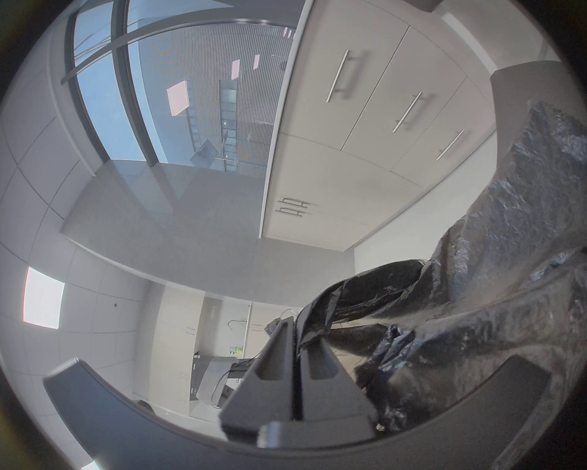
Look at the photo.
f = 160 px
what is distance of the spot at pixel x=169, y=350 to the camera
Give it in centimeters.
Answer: The camera is 162.7 cm from the spot at pixel x=169, y=350.
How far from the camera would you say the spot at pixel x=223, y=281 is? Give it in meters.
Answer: Its depth is about 0.943 m.
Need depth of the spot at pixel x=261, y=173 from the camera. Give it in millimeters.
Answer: It's roughly 1343 mm from the lens.
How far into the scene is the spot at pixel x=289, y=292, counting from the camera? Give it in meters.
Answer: Looks like 1.023 m.
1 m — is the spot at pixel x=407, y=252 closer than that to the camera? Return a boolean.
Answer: true
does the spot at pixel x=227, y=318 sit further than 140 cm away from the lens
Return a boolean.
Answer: true
